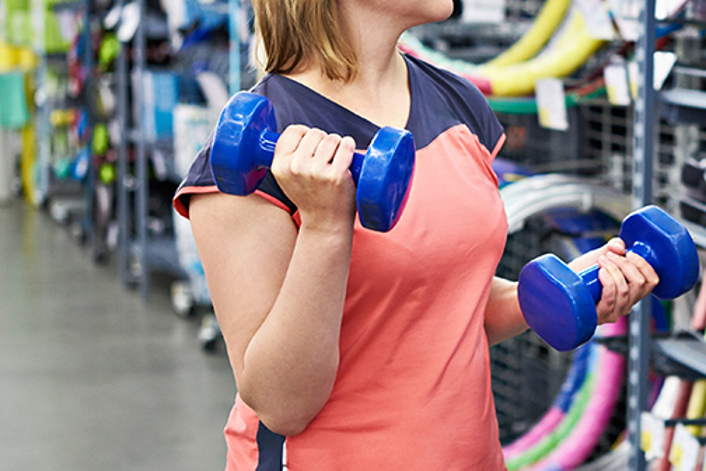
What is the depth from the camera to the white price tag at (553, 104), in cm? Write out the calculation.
Edge pixels: (548, 78), (555, 130)
Real span parallel to the image plane ≈ 14.0 cm
Apparent span = √((555 - 548)² + (130 - 78)²) = 52 px
Focal length ≈ 1200 px
Distance = focal length · real span / apparent span = 1200 · 14.0 / 52 = 323.1 cm
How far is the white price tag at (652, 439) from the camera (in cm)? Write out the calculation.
Edge pixels: (649, 412), (648, 460)
Real span parallel to the image plane ≈ 10.3 cm
Apparent span = √((649 - 648)² + (460 - 412)²) = 48 px
Distance = focal length · real span / apparent span = 1200 · 10.3 / 48 = 257.5 cm
